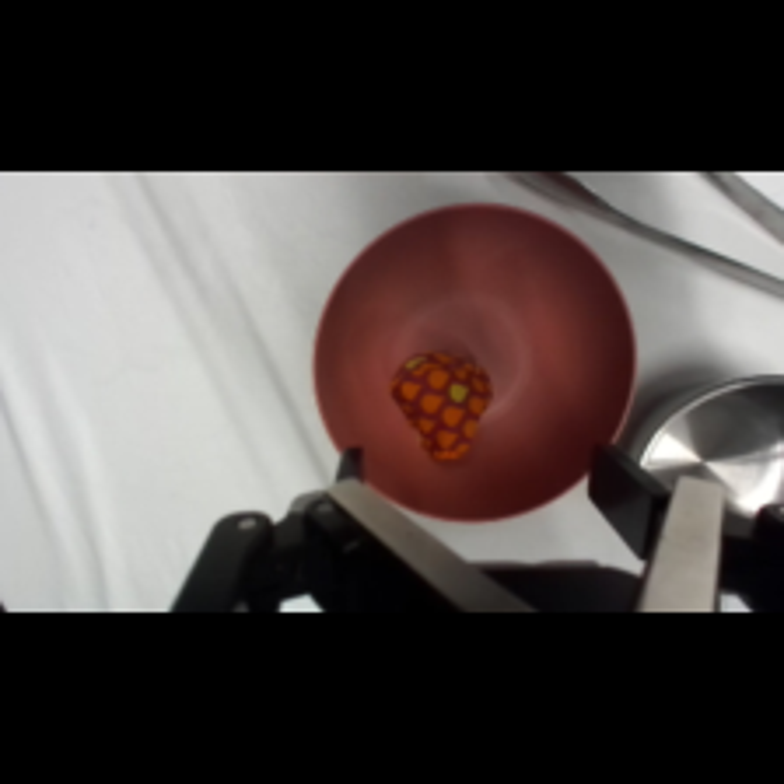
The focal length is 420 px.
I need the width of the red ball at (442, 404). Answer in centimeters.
5.8 centimeters
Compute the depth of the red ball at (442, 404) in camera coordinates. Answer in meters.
0.277 meters
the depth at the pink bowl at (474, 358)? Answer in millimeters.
285 millimeters
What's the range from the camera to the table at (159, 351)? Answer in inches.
12.1 inches
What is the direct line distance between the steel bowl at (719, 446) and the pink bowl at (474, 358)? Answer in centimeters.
17.0 centimeters
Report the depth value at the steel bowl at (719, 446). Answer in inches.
11.0 inches
